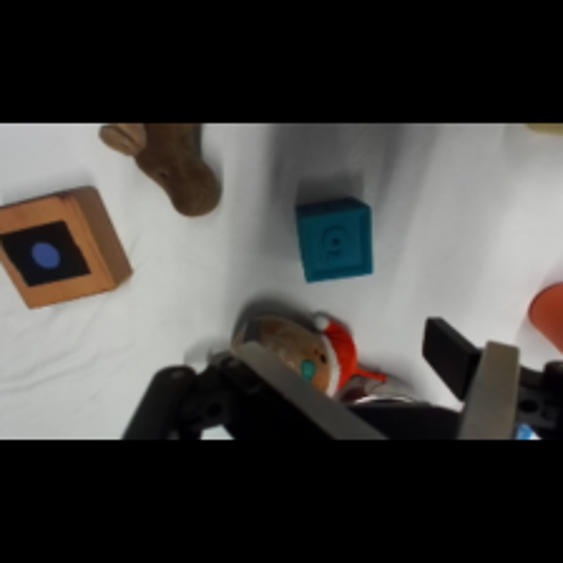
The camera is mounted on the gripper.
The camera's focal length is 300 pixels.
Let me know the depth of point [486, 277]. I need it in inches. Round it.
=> It's 12 in away.
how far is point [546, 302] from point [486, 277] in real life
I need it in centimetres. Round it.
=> ~7 cm
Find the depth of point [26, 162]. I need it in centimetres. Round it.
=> Approximately 27 cm.
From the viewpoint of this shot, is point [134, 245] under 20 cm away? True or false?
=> False.
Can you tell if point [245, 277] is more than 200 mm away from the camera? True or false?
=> True.
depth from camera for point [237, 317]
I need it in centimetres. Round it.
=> Maybe 33 cm.
